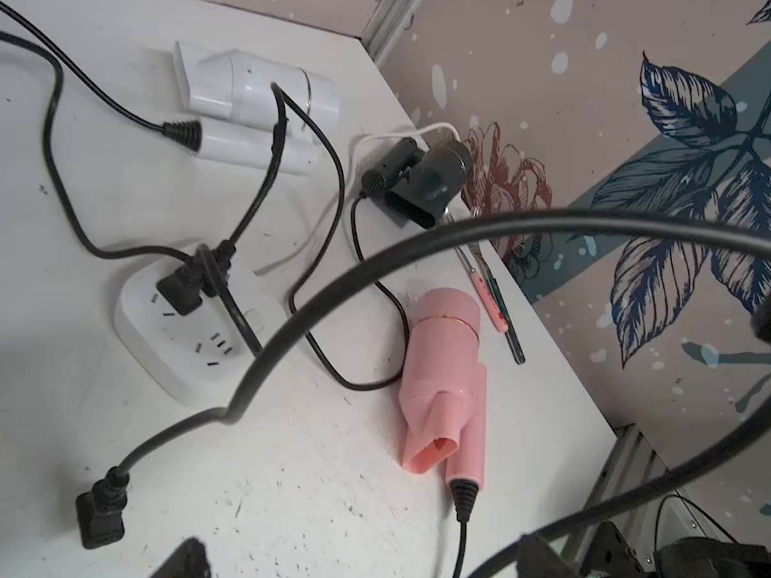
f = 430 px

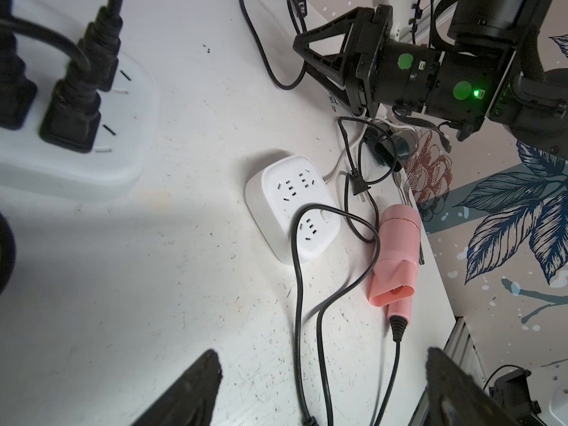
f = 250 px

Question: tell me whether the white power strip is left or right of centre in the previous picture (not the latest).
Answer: left

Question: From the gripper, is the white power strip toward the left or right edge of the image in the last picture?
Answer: left

